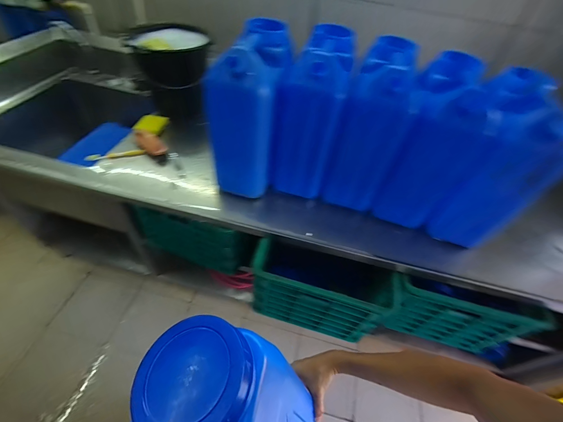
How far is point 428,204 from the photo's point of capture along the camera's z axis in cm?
99.6

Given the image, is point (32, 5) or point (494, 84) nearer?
point (494, 84)

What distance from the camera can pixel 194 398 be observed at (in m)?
0.261

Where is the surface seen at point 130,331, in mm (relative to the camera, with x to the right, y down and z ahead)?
(-720, 578, 1294)

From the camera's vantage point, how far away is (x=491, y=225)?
34.47 inches

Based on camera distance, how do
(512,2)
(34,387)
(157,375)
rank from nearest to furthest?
(157,375) < (512,2) < (34,387)

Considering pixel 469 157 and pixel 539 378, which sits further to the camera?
pixel 539 378

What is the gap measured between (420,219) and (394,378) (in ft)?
2.483

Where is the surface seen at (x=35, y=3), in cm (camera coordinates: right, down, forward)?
(-110.9, -93.5, 122.2)

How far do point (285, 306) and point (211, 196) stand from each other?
429mm

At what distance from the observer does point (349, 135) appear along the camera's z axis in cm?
71.0

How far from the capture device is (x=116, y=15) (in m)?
1.426

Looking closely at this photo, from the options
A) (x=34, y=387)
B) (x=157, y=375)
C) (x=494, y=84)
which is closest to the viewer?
(x=157, y=375)

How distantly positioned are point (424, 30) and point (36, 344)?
2135mm

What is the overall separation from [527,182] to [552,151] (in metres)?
0.124

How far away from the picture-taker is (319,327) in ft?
3.002

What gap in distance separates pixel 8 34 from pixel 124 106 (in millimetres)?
753

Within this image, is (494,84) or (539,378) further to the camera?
(539,378)

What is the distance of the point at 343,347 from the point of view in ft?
4.433

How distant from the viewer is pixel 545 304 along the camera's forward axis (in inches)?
30.23

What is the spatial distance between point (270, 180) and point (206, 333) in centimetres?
59.7

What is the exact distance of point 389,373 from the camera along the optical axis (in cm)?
45.0

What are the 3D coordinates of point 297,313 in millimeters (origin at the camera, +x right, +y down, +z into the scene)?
(53, 332, 880)
